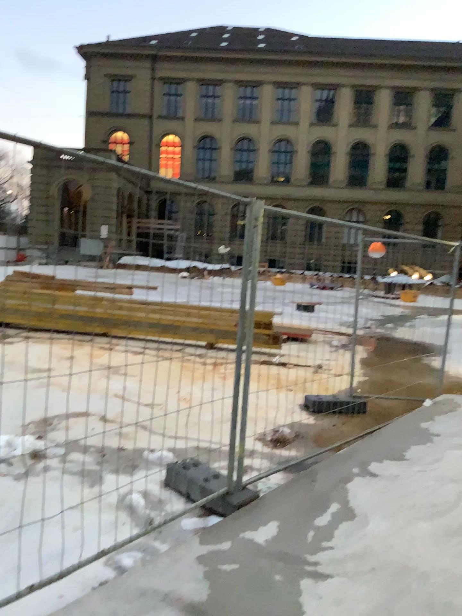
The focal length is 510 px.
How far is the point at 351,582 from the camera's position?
245 centimetres

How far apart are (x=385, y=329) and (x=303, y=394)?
4.20 feet

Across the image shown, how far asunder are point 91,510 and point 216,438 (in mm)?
857

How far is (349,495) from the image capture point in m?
3.29

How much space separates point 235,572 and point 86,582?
71 cm

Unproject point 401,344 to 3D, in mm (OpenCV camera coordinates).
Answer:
(1644, 410, 4895)

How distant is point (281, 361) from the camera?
356 cm

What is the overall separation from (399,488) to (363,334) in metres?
1.36

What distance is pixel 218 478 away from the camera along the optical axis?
3.20 m

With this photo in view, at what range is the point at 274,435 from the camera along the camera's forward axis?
11.8 ft

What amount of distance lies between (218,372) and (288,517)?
0.94 metres

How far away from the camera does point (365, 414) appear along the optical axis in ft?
15.1

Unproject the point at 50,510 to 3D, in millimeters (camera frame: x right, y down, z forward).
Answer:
(-1056, 1229, 3008)

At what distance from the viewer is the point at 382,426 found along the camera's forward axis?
462 cm

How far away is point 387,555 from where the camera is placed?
2.66 metres

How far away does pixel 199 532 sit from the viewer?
9.38 ft

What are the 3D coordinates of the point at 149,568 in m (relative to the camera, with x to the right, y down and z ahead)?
(-0.40, 1.32, 2.53)
